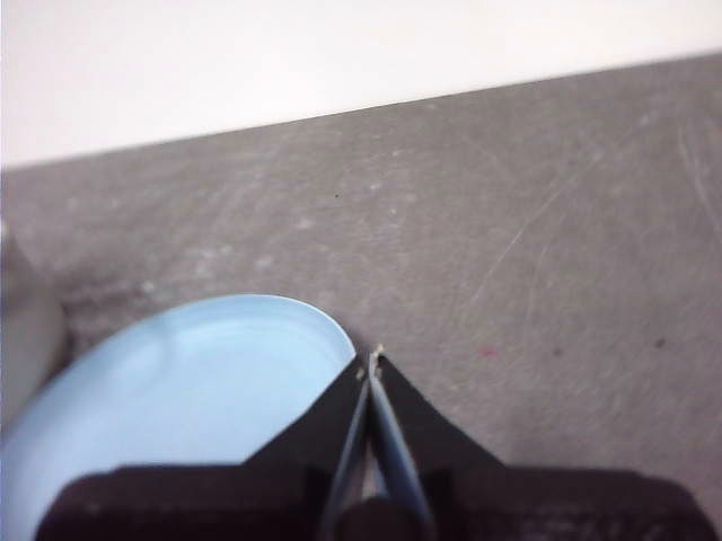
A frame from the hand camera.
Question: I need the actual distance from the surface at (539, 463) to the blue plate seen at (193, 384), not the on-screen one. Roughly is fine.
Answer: 8 inches

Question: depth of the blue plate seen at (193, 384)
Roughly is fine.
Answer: 13 inches

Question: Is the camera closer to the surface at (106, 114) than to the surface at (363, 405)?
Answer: No

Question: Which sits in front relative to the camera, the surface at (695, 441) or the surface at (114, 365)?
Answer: The surface at (695, 441)

